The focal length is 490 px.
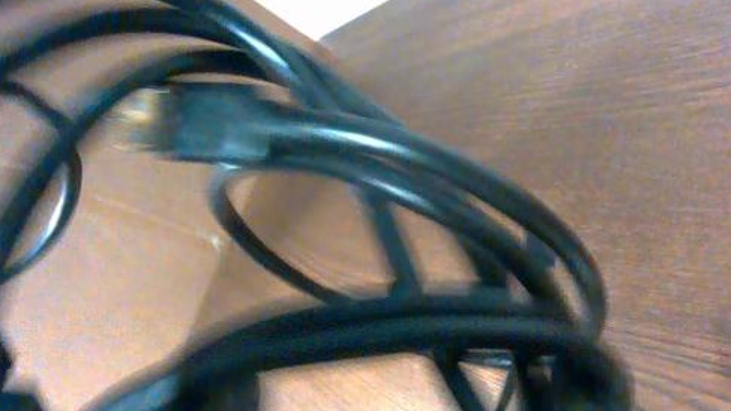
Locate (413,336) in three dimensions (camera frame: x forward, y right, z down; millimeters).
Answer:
(80, 8, 22)

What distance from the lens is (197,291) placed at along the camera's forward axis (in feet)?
2.78

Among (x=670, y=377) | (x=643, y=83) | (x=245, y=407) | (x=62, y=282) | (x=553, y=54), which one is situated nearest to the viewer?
(x=245, y=407)

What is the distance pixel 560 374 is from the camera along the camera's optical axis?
8.0cm

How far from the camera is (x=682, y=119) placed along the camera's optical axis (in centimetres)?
27.1

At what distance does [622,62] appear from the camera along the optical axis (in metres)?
0.33

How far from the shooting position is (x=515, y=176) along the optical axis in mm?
365

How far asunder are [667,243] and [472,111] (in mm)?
231

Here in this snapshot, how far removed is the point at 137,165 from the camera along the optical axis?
0.80 m

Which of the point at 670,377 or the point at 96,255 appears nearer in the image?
the point at 670,377

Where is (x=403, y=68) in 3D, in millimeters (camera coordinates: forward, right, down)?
(599, 48, -169)

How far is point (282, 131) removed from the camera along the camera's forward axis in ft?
0.30

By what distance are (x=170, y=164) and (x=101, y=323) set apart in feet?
0.88

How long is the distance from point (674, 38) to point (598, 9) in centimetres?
8.1

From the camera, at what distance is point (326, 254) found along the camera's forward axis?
1.856 ft

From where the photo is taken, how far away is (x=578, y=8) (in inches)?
15.05

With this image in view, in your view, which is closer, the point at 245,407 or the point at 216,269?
the point at 245,407

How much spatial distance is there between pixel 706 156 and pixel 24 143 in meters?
0.84

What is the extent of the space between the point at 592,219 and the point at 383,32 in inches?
19.25

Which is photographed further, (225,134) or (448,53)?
(448,53)

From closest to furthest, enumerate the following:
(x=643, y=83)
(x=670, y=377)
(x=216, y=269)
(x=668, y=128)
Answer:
(x=670, y=377) → (x=668, y=128) → (x=643, y=83) → (x=216, y=269)

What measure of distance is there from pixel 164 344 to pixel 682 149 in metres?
0.80

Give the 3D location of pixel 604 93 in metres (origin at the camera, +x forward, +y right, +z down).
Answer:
(0.326, 0.167, -0.078)
